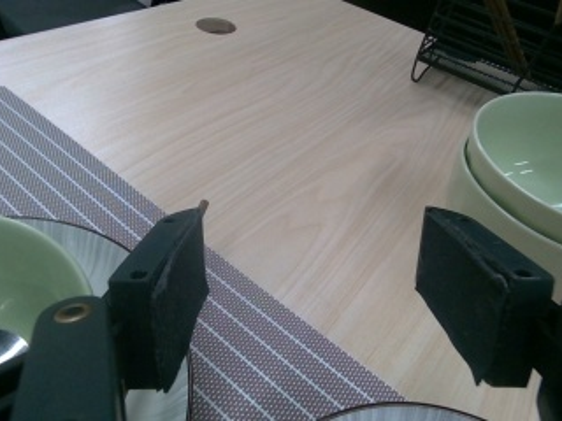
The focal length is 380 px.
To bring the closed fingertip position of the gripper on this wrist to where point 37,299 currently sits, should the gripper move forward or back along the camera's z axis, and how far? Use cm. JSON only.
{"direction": "forward", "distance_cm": 3.8}

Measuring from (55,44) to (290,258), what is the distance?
1.098 feet

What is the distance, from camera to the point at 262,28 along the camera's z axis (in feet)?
1.58

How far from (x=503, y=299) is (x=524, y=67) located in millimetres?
448

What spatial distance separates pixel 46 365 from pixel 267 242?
0.635 ft

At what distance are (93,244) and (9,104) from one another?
7.78 inches

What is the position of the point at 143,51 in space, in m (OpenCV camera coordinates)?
(-0.144, -0.166, 0.394)

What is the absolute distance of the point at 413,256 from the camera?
10.11 inches

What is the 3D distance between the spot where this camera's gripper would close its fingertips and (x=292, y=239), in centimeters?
13.8

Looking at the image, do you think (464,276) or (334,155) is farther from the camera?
(334,155)

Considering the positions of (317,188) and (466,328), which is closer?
(466,328)

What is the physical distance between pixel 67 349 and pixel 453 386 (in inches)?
7.93

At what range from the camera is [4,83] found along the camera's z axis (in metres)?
0.32

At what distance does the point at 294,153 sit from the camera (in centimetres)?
31.5

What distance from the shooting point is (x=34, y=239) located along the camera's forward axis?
0.14m

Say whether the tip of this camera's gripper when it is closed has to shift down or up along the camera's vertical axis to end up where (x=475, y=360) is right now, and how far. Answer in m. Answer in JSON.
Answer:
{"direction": "down", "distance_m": 0.024}

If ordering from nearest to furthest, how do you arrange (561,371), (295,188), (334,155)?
1. (561,371)
2. (295,188)
3. (334,155)

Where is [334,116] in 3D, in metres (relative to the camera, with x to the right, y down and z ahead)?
(0.051, -0.090, 0.364)

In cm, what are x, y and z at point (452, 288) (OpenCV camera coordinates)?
(3.9, 1.8, 8.7)

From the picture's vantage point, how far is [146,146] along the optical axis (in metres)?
0.29

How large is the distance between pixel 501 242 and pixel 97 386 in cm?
8.1

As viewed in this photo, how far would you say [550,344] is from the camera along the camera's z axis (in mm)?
66

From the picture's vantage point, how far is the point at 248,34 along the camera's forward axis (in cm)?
46.4

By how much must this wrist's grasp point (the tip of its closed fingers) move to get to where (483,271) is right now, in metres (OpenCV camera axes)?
(0.032, 0.005, -0.039)

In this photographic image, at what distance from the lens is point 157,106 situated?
0.33 m

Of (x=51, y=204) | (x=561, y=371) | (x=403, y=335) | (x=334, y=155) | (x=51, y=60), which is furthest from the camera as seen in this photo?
(x=51, y=60)

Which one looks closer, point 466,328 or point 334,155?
point 466,328
